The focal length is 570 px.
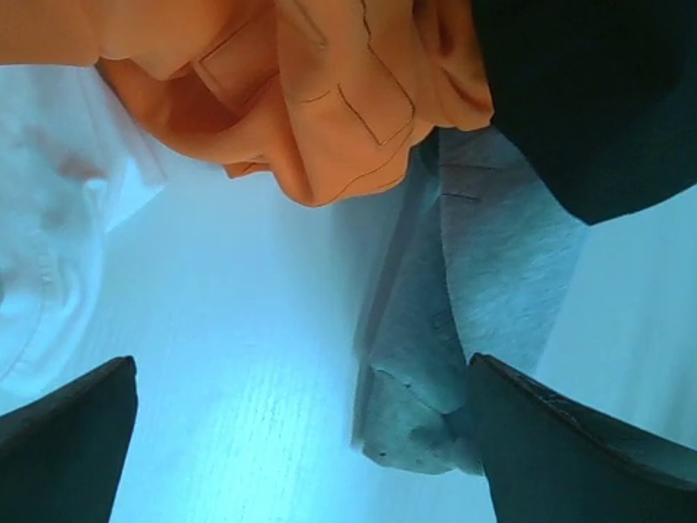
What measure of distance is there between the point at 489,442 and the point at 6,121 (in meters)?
0.247

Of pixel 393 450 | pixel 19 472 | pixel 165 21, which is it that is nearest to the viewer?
pixel 19 472

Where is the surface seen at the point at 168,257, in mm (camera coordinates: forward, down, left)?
(302, -2, 98)

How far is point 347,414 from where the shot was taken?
354 millimetres

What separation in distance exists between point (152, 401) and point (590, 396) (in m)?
0.348

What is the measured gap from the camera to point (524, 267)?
297 mm

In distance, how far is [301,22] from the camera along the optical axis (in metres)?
0.196

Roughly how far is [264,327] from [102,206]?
112 mm

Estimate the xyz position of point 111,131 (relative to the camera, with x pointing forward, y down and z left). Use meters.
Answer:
(0.276, -0.064, 0.117)

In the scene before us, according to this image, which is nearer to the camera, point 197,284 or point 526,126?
point 526,126

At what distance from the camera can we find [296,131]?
0.784 feet

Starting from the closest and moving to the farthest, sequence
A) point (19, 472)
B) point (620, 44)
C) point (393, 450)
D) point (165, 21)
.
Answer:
point (19, 472) → point (620, 44) → point (165, 21) → point (393, 450)

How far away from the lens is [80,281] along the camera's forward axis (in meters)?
0.273

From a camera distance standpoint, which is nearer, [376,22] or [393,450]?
[376,22]

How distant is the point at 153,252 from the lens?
0.978 ft

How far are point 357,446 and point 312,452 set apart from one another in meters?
0.032

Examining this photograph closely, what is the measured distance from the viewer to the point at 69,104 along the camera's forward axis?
0.266 meters

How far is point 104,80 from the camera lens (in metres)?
0.281

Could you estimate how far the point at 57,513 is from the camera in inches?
3.78

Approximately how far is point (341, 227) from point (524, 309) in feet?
0.388

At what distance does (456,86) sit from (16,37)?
0.172m

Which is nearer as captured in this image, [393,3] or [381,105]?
[393,3]

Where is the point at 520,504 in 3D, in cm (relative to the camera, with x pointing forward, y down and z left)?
(11.3, 4.9, -3.4)
